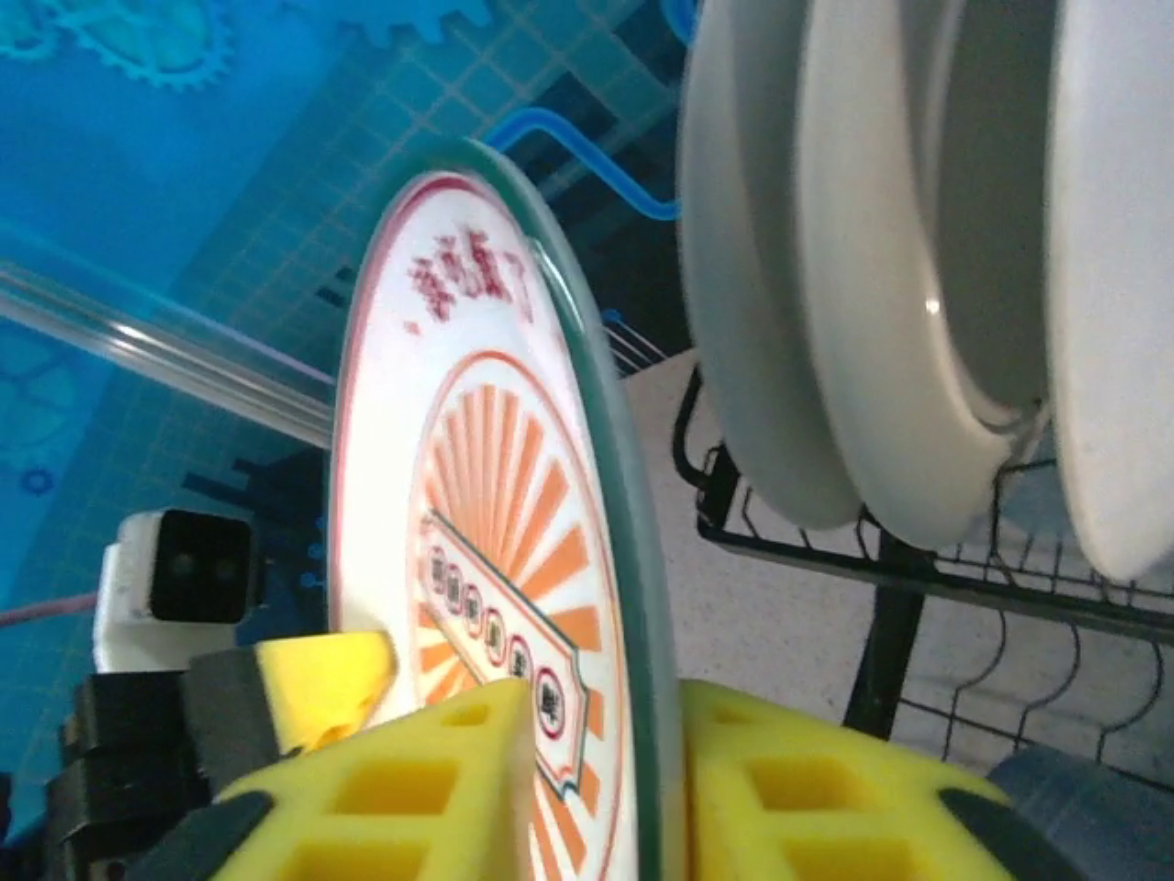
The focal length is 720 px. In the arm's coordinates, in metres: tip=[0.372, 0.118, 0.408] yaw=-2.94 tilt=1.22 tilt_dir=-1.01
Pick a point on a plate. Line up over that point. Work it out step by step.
Plate: pixel (496, 540)
Spot straight below the gripper: (1142, 861)
Error right in the picture ≈ -0.048 m
Error up in the picture ≈ 0.051 m
Picture right, in the arm's axes = (cos(yaw), sin(yaw)) = (cos(-2.94), sin(-2.94)) = (-0.980, -0.200)
Picture up, in the arm's axes = (-sin(yaw), cos(yaw)) = (0.200, -0.980)
Move = error right * picture right + error up * picture up = -0.048 * (-0.980, -0.200) + 0.051 * (0.200, -0.980) = (0.057, -0.040) m
Goal = tip + move = (0.372, 0.118) + (0.057, -0.040) = (0.429, 0.078) m
Length of the move = sqrt(0.057^2 + (-0.040)^2) = 0.070 m
Lined up before the move (within 0.02 m)? 0.070 >= 0.02, so no
